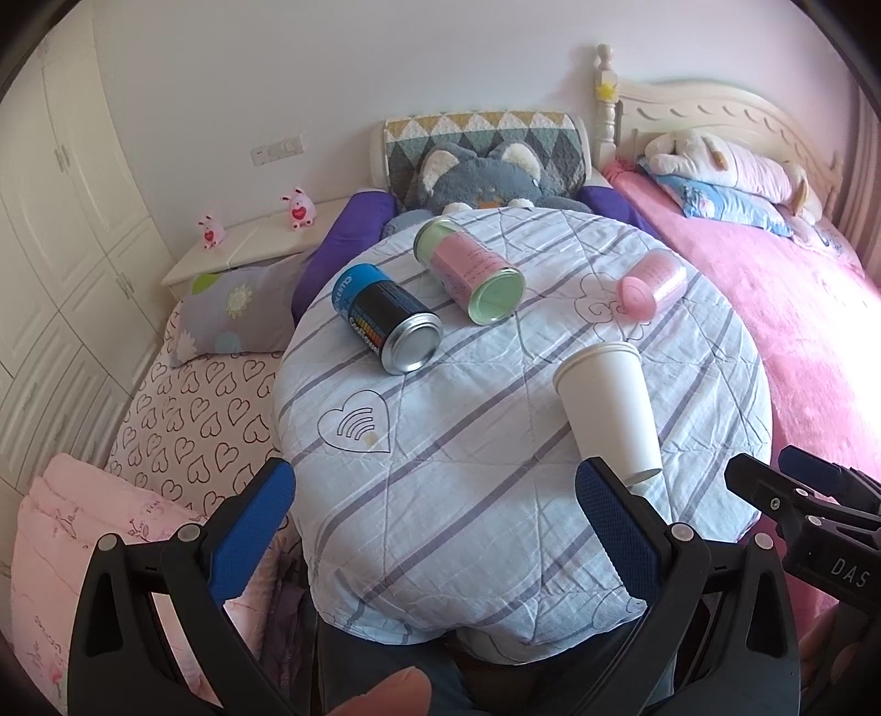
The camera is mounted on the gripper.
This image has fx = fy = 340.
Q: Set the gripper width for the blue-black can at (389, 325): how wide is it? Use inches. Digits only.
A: 2.3
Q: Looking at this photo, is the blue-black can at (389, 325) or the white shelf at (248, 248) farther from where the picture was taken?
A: white shelf
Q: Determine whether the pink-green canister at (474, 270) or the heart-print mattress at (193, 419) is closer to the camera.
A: pink-green canister
